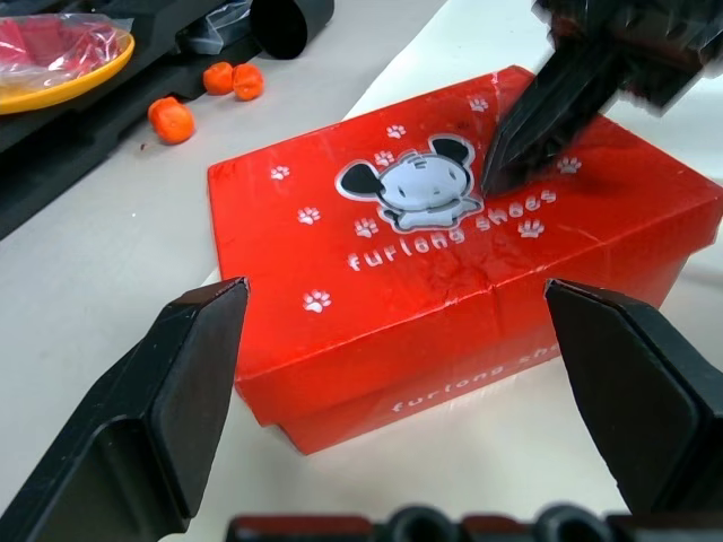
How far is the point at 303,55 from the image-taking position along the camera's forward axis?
1.722 feet

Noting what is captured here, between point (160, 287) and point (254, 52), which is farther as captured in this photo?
point (254, 52)

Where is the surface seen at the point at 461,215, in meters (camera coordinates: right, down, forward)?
(0.041, -0.024, 0.185)

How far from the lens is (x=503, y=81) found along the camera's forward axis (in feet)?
0.827

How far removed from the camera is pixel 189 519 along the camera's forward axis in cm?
7.0

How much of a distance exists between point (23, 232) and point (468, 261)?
0.396m

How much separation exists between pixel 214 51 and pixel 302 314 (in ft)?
1.435

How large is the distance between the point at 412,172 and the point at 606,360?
0.480 ft

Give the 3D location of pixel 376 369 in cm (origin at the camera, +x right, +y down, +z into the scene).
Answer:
(0.5, 3.6, 16.6)

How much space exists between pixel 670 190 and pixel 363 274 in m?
0.126

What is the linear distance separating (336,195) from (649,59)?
132 millimetres

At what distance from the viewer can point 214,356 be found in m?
0.079

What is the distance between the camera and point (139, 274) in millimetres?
315

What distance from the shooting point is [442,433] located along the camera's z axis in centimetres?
20.0

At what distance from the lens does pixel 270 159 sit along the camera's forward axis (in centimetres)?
23.9

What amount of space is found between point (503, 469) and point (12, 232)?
0.430 m

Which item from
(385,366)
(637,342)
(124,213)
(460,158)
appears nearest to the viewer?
(637,342)

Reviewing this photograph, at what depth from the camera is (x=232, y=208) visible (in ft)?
0.714

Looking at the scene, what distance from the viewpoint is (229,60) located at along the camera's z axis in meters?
0.505

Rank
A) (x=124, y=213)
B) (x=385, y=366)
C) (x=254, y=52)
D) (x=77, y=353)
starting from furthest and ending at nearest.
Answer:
(x=254, y=52)
(x=124, y=213)
(x=77, y=353)
(x=385, y=366)

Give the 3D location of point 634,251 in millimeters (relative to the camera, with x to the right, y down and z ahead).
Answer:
(105, -9, 171)

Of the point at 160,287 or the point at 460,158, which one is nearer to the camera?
the point at 460,158

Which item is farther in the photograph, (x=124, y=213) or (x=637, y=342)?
(x=124, y=213)
